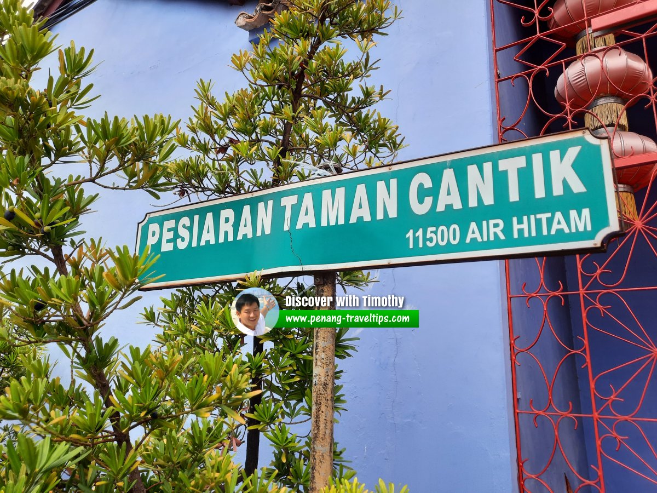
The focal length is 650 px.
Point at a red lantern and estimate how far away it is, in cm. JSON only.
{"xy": [603, 78], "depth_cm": 252.6}
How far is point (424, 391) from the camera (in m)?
2.271
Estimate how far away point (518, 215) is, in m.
1.168
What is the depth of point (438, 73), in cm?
262.7
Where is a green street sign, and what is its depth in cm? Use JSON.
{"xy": [399, 215], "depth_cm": 127.8}
